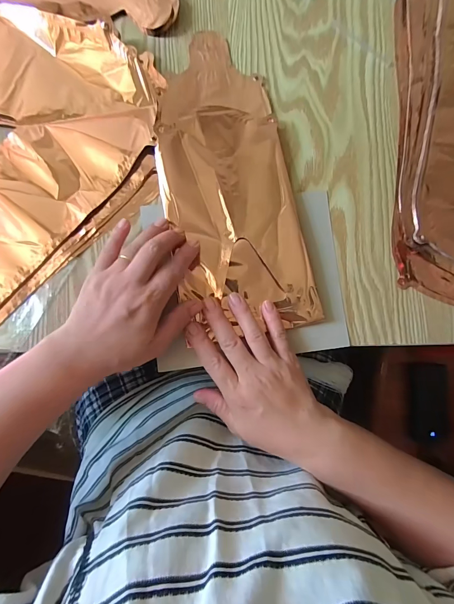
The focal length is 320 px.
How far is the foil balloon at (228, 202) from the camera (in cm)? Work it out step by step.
Endpoints: (212, 33), (286, 329)
Actual size: about 30.7 cm
Apparent size = sqrt((286 - 212)^2 + (329 - 33)^2) = 305 px
Distance = focal length * actual size / apparent size = 320 * 30.7 / 305 = 32.2 cm
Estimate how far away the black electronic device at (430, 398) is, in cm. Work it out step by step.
Endpoints: (426, 362), (428, 444)
Actual size: about 16.7 cm
Apparent size = sqrt((428 - 426)^2 + (444 - 362)^2) = 82 px
Distance = focal length * actual size / apparent size = 320 * 16.7 / 82 = 65.2 cm
